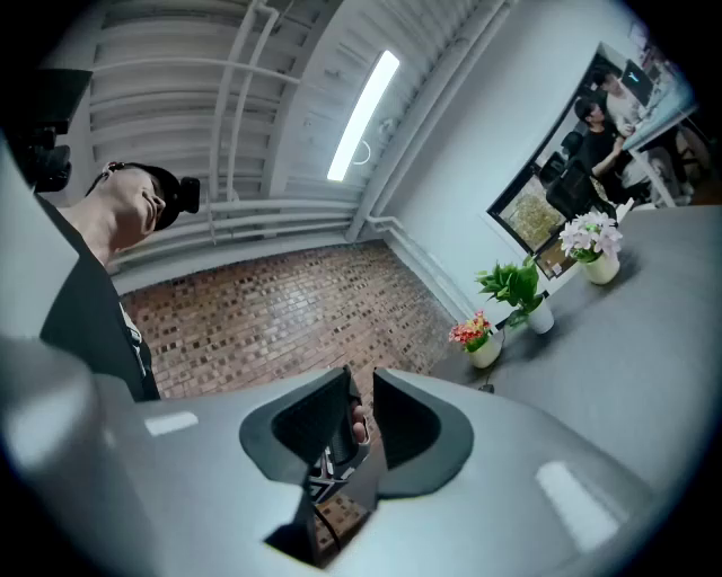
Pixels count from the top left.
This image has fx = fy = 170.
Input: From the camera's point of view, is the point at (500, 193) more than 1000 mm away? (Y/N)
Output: Y.
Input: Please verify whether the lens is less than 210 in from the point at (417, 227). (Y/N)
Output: Y.
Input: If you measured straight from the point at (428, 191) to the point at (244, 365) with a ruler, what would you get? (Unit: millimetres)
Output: 2907
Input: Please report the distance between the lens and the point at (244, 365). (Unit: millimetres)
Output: 1014
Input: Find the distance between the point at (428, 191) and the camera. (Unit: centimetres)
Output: 219.1
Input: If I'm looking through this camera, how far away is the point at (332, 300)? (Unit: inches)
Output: 67.3
